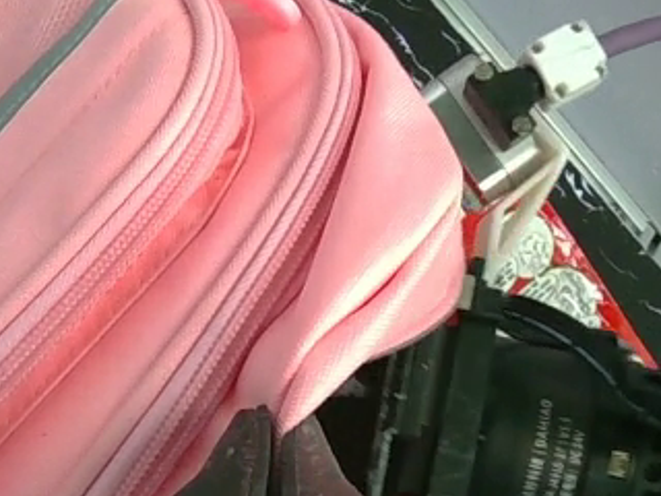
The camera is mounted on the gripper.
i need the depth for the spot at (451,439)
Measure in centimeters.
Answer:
Somewhere near 19.9 centimeters.
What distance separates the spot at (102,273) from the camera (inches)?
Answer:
It's 6.0 inches away.
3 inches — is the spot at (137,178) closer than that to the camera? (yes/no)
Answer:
No
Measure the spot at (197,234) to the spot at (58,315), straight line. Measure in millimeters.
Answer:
My estimate is 31 millimeters.
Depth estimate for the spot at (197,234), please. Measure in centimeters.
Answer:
Depth: 16.0 centimeters.
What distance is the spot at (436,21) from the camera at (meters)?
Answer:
About 0.576 meters.
